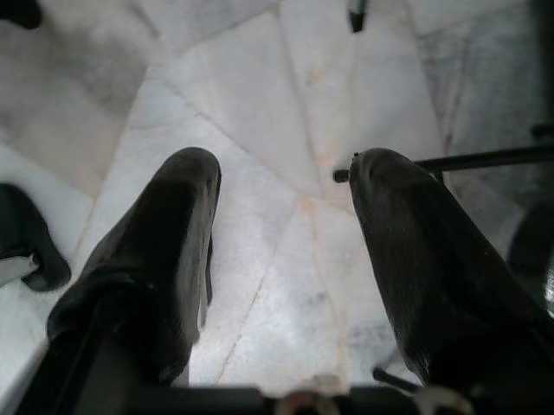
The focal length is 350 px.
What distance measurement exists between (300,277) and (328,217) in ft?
0.420

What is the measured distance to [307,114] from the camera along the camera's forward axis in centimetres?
66.6

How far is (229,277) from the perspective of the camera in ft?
2.156

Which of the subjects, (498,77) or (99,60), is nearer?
(99,60)

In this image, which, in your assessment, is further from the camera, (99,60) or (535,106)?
(535,106)

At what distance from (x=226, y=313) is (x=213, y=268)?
0.289 feet

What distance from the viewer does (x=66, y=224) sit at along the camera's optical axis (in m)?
0.608

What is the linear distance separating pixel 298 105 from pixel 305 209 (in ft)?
0.652

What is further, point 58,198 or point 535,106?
point 535,106

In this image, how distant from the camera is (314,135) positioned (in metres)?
0.670

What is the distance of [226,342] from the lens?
661 millimetres

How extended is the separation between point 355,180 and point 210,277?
592 mm

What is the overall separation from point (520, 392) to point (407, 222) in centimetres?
3.4

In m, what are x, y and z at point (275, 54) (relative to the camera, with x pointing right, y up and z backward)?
(-0.001, 0.274, -0.650)

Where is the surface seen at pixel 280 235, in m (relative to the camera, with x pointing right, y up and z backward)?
(0.009, -0.063, -0.671)

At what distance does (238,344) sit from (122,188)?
1.177 feet

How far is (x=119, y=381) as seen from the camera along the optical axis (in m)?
0.067

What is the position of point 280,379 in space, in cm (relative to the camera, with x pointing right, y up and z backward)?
(0.9, -34.8, -68.4)

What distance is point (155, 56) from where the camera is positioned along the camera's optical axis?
0.617 metres

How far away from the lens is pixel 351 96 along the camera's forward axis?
68.0cm

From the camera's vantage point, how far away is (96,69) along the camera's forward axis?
60.4 centimetres
